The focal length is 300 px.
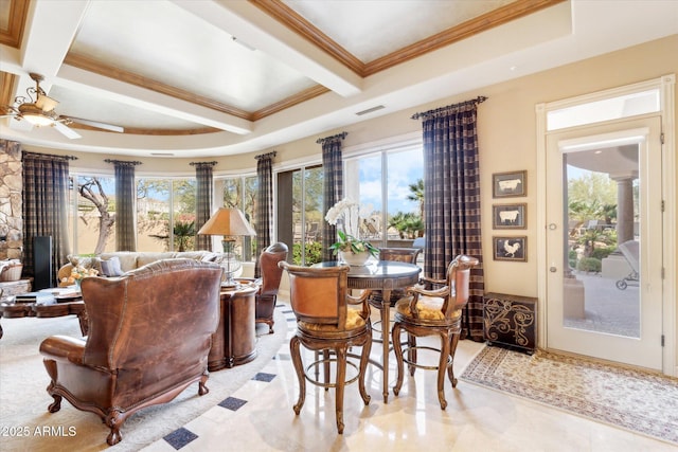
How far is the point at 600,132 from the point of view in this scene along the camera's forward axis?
2898 mm

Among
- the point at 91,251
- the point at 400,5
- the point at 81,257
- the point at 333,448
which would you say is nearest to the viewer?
the point at 333,448

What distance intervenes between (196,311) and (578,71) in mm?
4042

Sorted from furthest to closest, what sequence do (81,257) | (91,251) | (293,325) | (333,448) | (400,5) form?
(91,251)
(81,257)
(293,325)
(400,5)
(333,448)

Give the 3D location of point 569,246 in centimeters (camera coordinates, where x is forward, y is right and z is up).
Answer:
(310, 234, -20)

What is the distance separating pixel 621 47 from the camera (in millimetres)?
2748

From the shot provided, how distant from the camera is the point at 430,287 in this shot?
3650 mm

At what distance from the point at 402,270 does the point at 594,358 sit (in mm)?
2189

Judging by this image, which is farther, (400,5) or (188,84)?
(188,84)

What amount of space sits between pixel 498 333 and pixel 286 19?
3766 mm

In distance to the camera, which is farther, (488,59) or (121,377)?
(488,59)

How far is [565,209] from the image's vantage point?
311cm

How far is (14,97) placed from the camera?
4098 millimetres

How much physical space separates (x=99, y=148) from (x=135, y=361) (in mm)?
6164

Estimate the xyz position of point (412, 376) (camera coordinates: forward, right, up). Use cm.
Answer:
(265, 64, -131)

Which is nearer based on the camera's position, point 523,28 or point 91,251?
point 523,28

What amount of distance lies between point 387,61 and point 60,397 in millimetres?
4304

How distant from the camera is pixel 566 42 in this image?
104 inches

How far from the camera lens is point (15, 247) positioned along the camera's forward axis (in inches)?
219

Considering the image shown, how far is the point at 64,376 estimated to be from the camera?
2.02 meters

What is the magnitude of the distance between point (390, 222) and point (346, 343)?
9.12ft

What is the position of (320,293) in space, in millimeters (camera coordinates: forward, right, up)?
(1938, -118, -431)

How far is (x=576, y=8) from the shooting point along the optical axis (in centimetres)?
224
